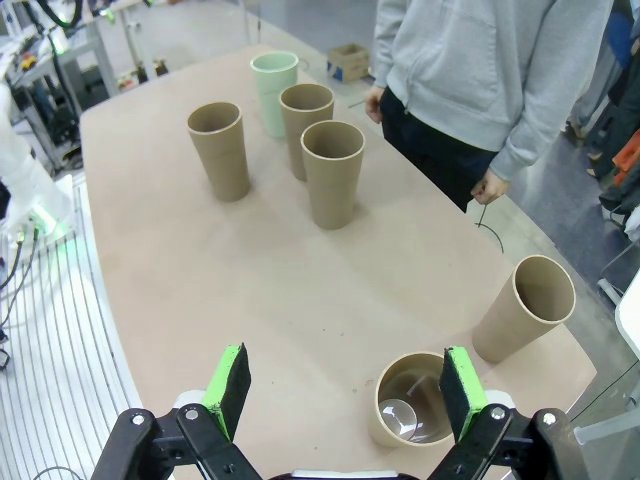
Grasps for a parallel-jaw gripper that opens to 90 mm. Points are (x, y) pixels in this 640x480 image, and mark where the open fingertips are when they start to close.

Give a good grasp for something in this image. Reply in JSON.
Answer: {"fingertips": [[302, 172], [367, 166]]}

